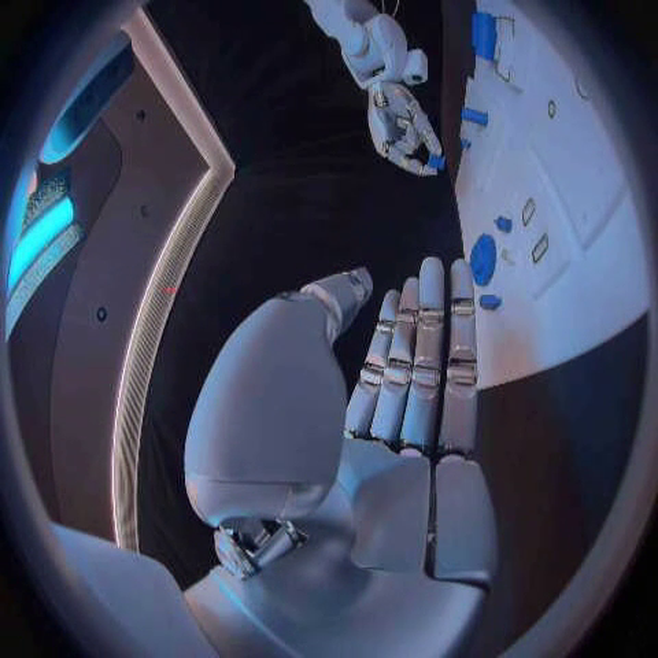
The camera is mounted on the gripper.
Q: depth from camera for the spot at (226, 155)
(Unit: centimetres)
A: 113.6
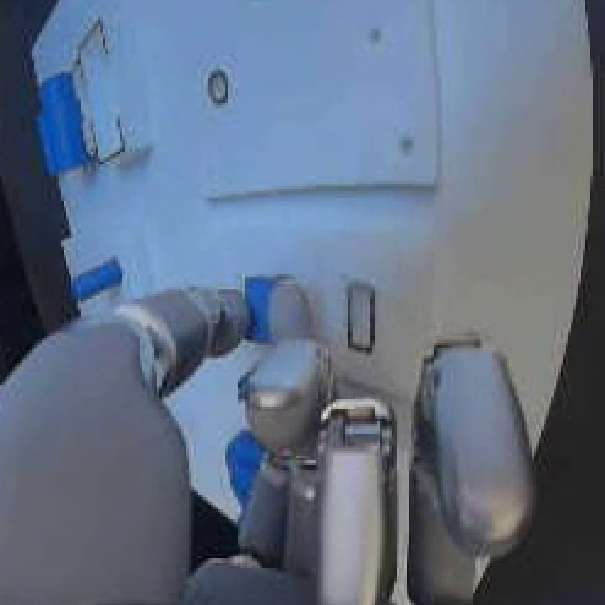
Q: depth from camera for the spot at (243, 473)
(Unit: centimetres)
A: 21.3
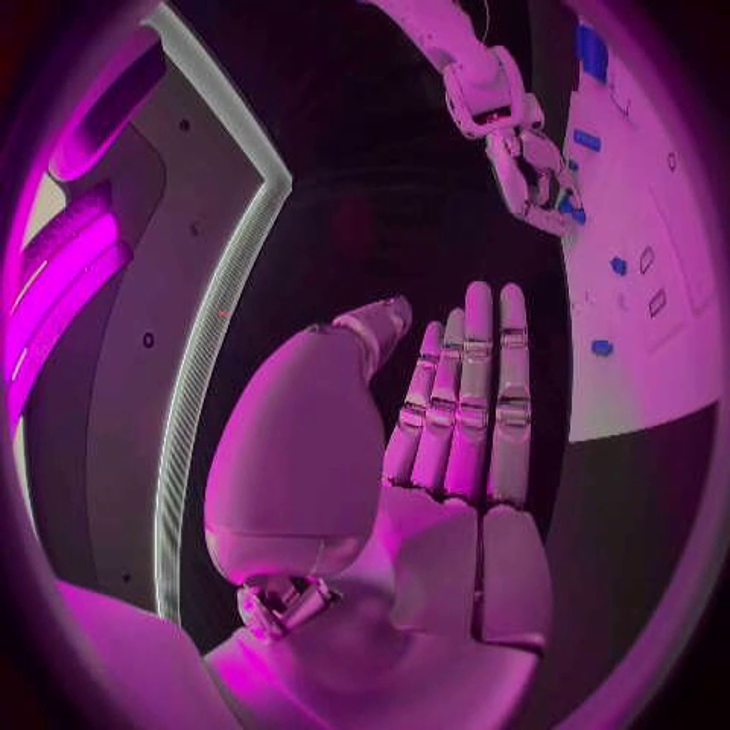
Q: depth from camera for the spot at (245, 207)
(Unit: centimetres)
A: 102.9
